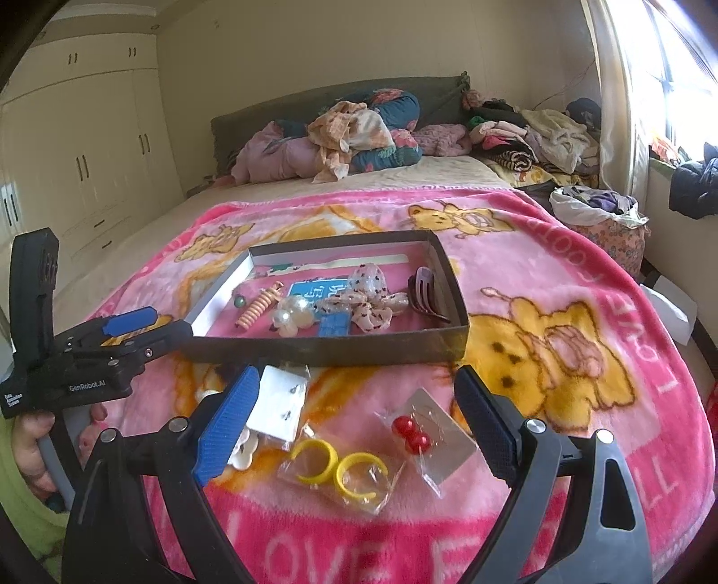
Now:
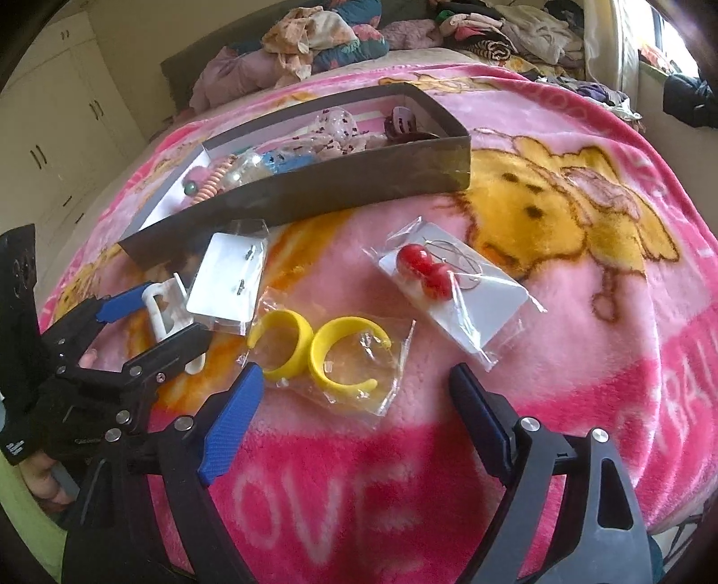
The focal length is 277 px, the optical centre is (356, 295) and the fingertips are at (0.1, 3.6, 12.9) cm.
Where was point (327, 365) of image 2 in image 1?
[345, 479]
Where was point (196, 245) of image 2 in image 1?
[246, 363]
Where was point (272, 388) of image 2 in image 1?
[306, 488]
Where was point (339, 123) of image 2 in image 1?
[372, 280]
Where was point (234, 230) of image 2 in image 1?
[282, 366]
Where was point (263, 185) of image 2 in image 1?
[309, 341]
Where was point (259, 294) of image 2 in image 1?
[301, 422]
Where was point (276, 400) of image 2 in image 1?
[307, 495]
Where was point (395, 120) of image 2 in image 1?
[417, 282]
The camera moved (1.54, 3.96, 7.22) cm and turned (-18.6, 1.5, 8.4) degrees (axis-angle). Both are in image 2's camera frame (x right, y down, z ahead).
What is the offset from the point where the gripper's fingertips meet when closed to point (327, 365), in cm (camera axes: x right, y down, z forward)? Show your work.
In image 1: (345, 479)
Lens distortion: too large to triangulate
Depth ≈ 11.8 cm
Right of the camera = (x − centre x) × depth / focal length = (327 − 356) × 11.8 / 277 = -1.2 cm
Down from the camera = (y − centre y) × depth / focal length = (365 − 295) × 11.8 / 277 = 3.0 cm
Offset = (right, down, depth) − fingertips = (-1.2, 3.0, 11.8) − (0.1, 3.6, 12.9) = (-1.3, -0.6, -1.1) cm
Between the fingers? yes
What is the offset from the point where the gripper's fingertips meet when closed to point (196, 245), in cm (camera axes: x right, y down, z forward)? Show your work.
In image 1: (246, 363)
Lens distortion: too large to triangulate
Depth ≈ 19.3 cm
Right of the camera ≈ -12.9 cm
Down from the camera ≈ -4.0 cm
Offset = (right, down, depth) − fingertips = (-12.9, -4.0, 19.3) − (0.1, 3.6, 12.9) = (-13.0, -7.6, 6.4) cm
Between the fingers? no
